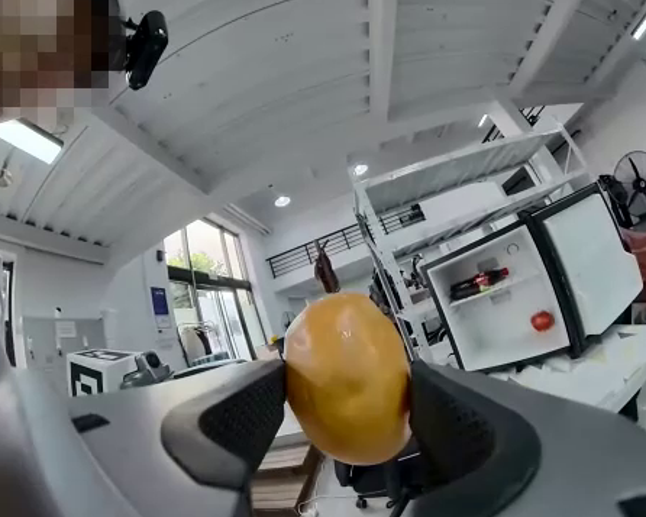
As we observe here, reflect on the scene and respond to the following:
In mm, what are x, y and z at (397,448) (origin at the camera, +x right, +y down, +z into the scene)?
(35, 95, 85)

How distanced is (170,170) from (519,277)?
7.753ft

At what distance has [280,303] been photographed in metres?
7.313

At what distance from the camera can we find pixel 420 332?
104.5cm

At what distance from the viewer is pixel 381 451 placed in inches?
3.21

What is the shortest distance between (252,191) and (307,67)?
4.221 feet

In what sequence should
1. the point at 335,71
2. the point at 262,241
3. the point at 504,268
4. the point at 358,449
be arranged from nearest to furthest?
the point at 358,449 → the point at 504,268 → the point at 335,71 → the point at 262,241

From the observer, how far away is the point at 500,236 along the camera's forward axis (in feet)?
1.862

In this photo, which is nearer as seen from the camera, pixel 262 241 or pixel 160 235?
pixel 160 235

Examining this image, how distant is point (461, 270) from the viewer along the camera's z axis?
0.835 meters

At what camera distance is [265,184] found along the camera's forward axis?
2.157 m

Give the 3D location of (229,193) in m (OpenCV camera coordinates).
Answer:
(-0.948, -0.649, 2.096)

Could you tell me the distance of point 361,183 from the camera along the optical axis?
126.7 cm

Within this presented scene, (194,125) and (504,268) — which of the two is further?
(194,125)

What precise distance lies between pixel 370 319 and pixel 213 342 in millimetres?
5051

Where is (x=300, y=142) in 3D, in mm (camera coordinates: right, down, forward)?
(-238, -1143, 2016)

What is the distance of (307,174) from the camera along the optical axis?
229.59 inches

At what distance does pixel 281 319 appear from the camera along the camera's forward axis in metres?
6.985

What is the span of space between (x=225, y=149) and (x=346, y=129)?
118.3cm

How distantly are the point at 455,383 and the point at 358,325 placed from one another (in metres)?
0.047

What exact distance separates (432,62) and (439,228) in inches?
65.95

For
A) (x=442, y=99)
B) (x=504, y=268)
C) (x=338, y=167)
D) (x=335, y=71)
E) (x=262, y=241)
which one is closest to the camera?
(x=504, y=268)

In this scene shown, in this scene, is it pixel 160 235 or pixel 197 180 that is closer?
pixel 197 180
